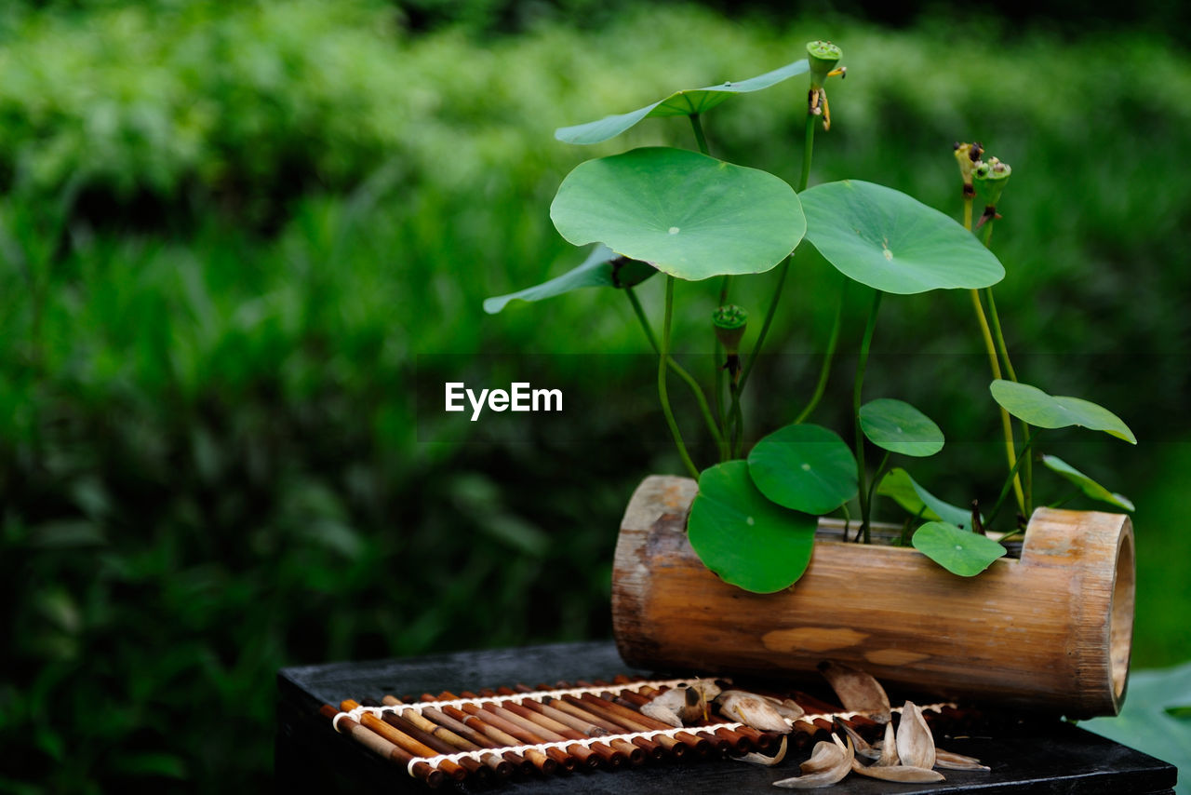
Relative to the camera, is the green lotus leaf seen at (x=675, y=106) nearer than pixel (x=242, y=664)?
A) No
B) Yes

B)

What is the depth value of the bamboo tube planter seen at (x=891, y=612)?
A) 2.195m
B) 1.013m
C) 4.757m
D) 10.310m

B)

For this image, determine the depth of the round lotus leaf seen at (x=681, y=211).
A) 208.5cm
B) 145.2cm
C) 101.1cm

C)

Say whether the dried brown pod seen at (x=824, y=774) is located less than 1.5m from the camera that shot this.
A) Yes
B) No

A)

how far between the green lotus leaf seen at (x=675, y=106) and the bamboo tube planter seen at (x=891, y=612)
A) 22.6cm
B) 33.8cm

B)

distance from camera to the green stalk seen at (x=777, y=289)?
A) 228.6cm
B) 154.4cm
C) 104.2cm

C)

